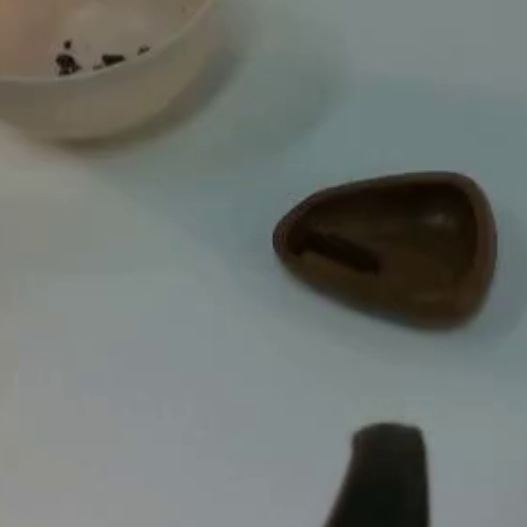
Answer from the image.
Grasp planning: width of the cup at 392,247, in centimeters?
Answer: 6.2 centimeters
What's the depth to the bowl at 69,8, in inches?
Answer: 23.4 inches
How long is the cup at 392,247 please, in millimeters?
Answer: 94 millimeters
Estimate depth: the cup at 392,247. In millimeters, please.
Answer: 495 millimeters
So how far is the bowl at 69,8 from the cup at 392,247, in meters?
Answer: 0.227 meters
